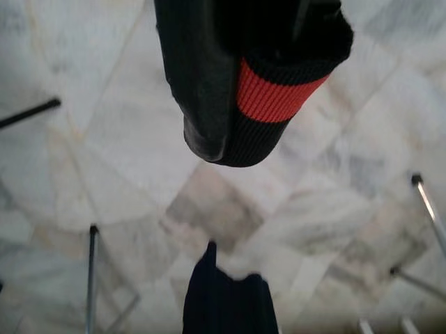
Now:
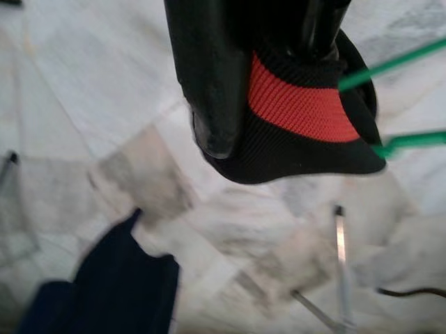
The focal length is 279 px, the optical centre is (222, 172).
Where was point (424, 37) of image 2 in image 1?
out of view
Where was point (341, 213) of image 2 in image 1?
[421, 180]
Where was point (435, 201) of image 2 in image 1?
out of view
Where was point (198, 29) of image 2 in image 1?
on the gripper
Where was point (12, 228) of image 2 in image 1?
[113, 287]
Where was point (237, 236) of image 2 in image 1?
[316, 234]
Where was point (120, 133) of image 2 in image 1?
[176, 179]
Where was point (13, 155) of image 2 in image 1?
[92, 227]
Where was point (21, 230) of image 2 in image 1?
[121, 286]
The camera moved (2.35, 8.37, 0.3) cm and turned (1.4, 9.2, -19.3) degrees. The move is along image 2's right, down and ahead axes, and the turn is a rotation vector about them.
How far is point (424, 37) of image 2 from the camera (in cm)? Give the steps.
Match in image 1: out of view, so can't triangulate
Depth ≈ 67.5 cm
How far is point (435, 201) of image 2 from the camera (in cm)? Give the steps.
Match in image 1: out of view, so can't triangulate
Depth ≈ 89.3 cm
